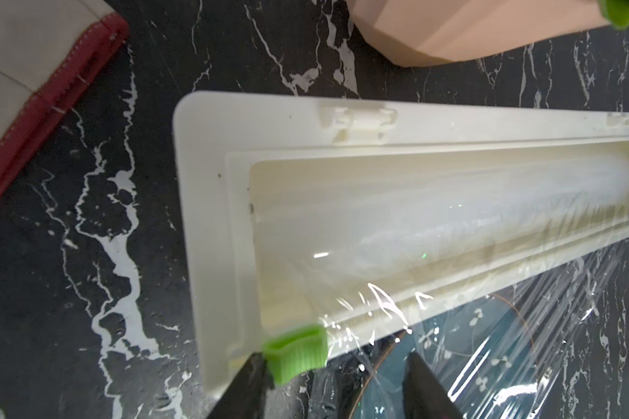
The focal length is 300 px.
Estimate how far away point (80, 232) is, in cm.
13.6
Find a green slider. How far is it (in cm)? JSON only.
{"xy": [298, 352], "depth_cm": 9.8}
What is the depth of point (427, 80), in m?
0.227
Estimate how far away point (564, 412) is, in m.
0.366
